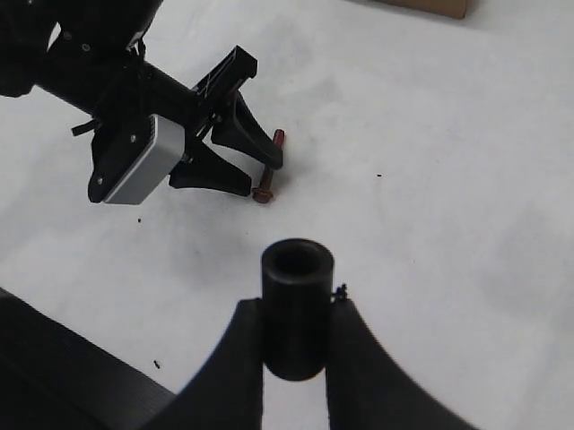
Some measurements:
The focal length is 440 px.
Please determine whether the spot at pixel 318,150 is closer to the camera than the spot at pixel 311,279. Yes or no?
Answer: No
Give the depth of the sleeve at 298,287 relative to the camera.
Answer: Relative to the camera, the sleeve at 298,287 sits at a depth of 3.8 inches.
How far does the camera sit from the spot at pixel 57,386?
Answer: The scene depth at the spot at pixel 57,386 is 16.1 inches.
How far back from the lens is the spot at pixel 214,114?
Answer: The camera's distance to the spot at pixel 214,114 comes out to 12.8 inches.
Compute the depth of the spot at pixel 418,263 in camera coordinates.
Answer: The camera's distance to the spot at pixel 418,263 comes out to 14.8 inches.
